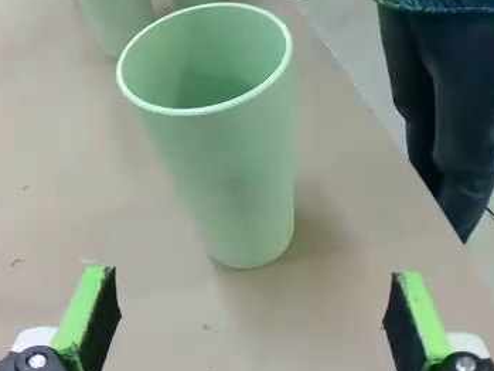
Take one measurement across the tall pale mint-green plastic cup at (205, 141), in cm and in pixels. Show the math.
True span ≈ 15.2 cm
Endpoints: (205, 4), (205, 248)
Span in pixels = 248 - 4 = 244 px
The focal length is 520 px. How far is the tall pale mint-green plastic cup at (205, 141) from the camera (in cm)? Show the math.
Distance from the camera = focal length · true span / span in pixels = 520 · 15.2 / 244 = 32.4 cm
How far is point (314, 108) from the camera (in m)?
0.405
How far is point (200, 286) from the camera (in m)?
0.322
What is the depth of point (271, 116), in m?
0.245
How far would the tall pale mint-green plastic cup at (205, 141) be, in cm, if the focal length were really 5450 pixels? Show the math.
Distance from the camera = focal length · true span / span in pixels = 5450 · 15.2 / 244 = 339.5 cm
